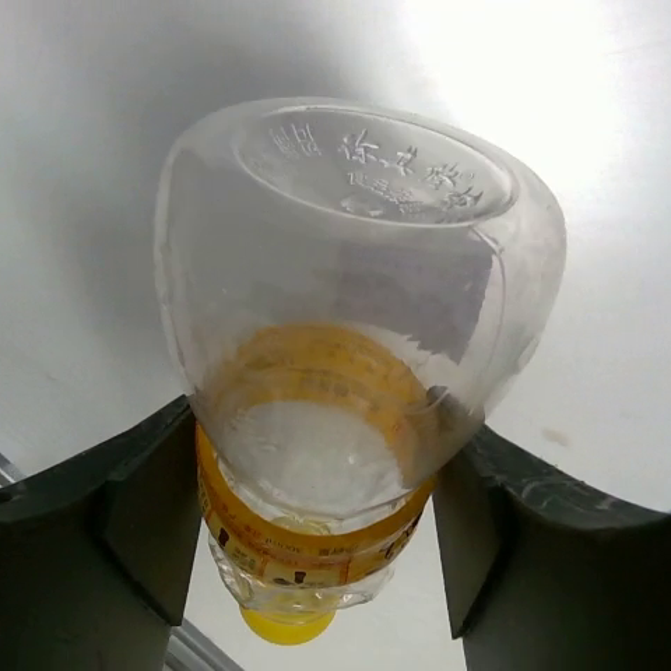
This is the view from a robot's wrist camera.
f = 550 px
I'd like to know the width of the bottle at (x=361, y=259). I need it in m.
approx. 0.128 meters
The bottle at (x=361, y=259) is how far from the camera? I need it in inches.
approx. 7.4 inches
